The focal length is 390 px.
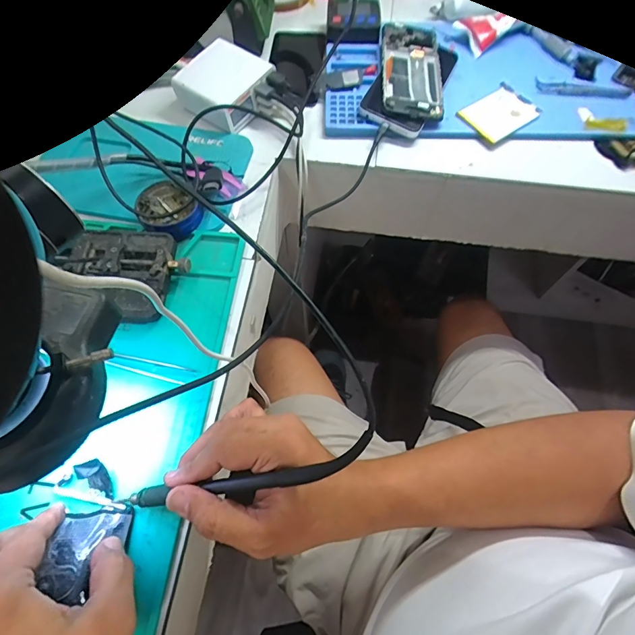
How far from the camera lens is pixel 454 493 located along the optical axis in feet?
0.971

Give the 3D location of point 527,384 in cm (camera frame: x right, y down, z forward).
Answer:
(28.4, 9.1, 52.7)

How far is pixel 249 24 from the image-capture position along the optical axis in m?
0.505

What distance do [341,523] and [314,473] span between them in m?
0.054

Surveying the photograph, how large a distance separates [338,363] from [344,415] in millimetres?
595

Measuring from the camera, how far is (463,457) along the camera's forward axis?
1.007 feet

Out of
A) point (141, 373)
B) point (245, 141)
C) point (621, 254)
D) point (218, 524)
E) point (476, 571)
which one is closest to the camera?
point (218, 524)

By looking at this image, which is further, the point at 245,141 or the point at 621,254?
the point at 621,254

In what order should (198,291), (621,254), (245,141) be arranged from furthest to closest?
(621,254), (245,141), (198,291)

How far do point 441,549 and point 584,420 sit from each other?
158mm

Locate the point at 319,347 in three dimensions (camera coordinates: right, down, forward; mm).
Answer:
(5, 87, 1131)

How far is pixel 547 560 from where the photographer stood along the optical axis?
10.78 inches

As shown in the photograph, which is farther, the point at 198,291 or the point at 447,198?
the point at 447,198

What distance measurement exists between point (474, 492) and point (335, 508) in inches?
4.48

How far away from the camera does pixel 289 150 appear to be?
1.522 feet

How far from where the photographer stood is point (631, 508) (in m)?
0.284

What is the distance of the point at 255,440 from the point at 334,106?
41.6cm

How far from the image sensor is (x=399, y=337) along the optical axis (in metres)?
1.054

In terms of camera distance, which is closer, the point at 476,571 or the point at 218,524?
the point at 218,524

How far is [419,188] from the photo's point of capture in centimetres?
47.4

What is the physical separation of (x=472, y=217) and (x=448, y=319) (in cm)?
21.9

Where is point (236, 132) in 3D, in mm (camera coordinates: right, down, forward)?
(-97, -222, 467)

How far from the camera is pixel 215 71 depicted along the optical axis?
0.463m
